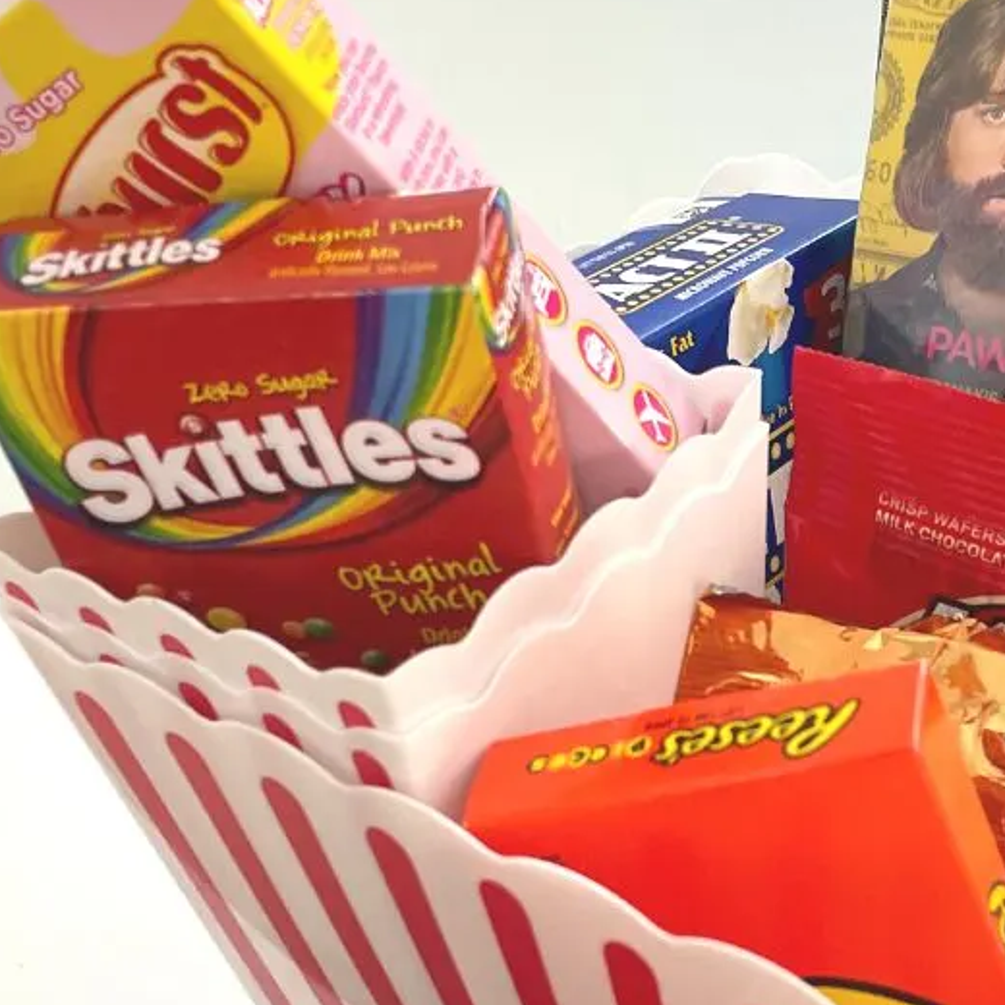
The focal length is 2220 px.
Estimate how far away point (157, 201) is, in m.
0.39
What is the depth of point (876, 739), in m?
0.34
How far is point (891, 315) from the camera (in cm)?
45.2
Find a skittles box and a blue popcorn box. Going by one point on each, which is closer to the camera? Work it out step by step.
Skittles box: at (281, 412), depth ≈ 36.5 cm
Blue popcorn box: at (739, 302), depth ≈ 47.2 cm
Depths: 36.5 < 47.2
Closer to the camera: skittles box
